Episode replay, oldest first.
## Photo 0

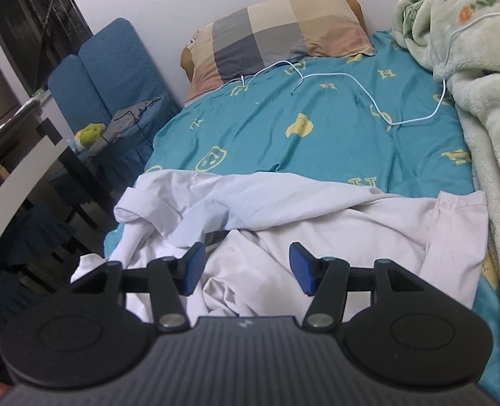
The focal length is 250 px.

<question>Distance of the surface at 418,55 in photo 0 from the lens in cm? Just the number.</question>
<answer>44.7</answer>
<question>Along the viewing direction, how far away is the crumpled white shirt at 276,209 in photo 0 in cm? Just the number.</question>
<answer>30.1</answer>
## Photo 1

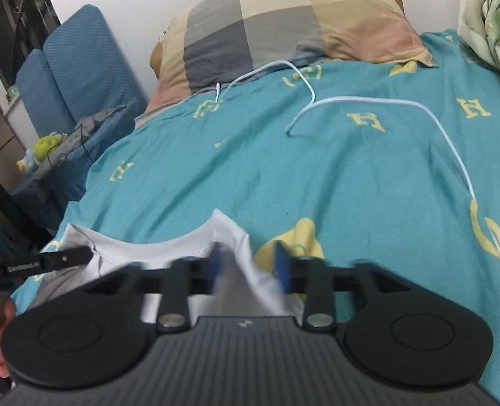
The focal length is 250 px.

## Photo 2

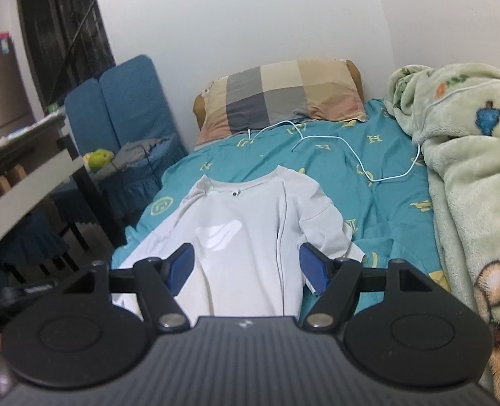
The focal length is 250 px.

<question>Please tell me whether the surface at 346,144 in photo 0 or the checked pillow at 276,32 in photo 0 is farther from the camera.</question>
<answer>checked pillow at 276,32 in photo 0</answer>
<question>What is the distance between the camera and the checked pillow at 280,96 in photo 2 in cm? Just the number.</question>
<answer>98.1</answer>
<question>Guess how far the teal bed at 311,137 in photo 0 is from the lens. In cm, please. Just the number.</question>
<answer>43.5</answer>
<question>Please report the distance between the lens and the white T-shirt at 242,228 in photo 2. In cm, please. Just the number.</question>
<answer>45.4</answer>
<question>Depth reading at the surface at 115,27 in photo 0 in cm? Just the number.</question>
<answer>93.6</answer>
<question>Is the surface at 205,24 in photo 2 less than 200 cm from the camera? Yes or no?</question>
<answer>yes</answer>
